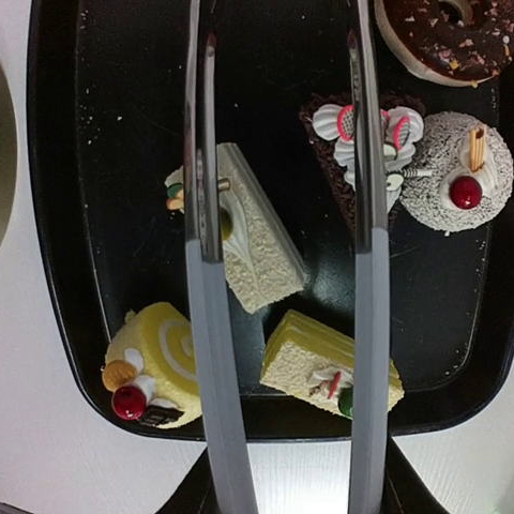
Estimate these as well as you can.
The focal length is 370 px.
1. how do i move the hand so it points straight at the black tray near [130, 107], left/right and up/down
Answer in a sentence.
Jog 8.1 centimetres left and 8.4 centimetres up.
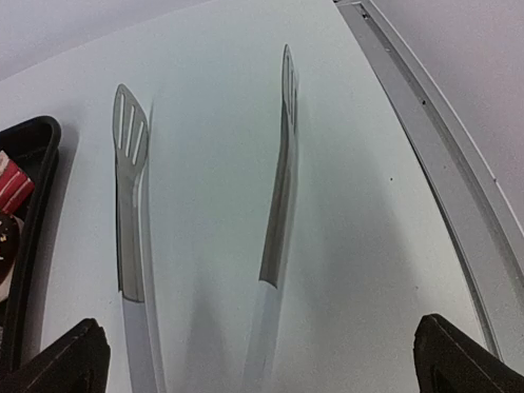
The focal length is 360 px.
2. how do i move the hand so it points straight at the metal rail near [440, 148], left/right and up/down
Answer in a sentence.
Jog 10.8 centimetres right and 0.5 centimetres up.
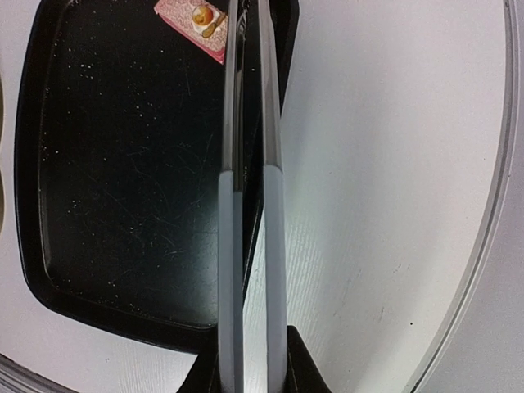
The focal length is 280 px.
3. how do i move the hand so it points straight at the cake near [203, 23], left/right and up/down
Answer in a sentence.
Jog 3.3 centimetres left and 12.0 centimetres up.
